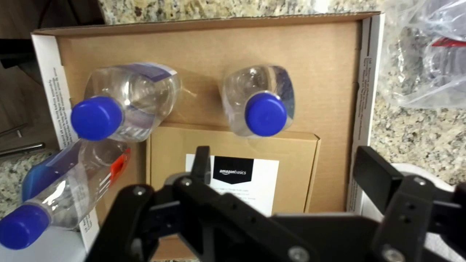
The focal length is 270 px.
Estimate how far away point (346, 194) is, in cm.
42.1
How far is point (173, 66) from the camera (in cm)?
35.5
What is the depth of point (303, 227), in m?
0.09
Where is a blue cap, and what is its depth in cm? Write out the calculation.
Location: (96, 114)
Edge pixels: (86, 99), (107, 137)
Size in the image = √((107 - 86)² + (137 - 99)²) = 43 px
True size ≈ 2.9 cm
Distance = focal length × true size / size in the image = 270 × 2.9 / 43 = 18.2 cm
